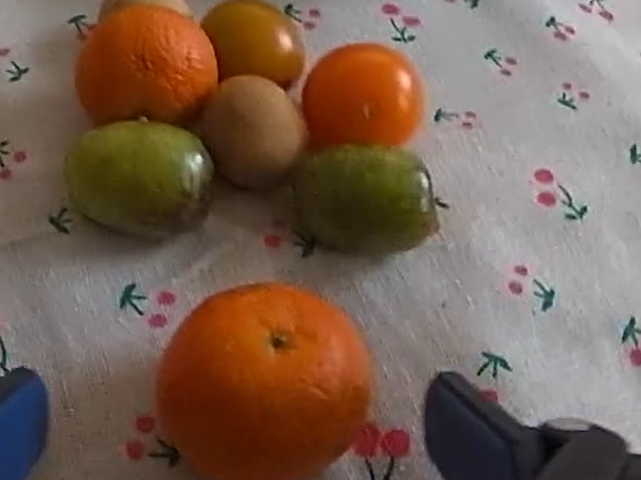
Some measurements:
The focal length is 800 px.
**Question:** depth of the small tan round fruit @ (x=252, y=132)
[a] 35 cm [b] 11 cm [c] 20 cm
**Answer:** c

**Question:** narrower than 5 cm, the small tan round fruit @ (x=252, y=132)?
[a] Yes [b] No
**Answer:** a

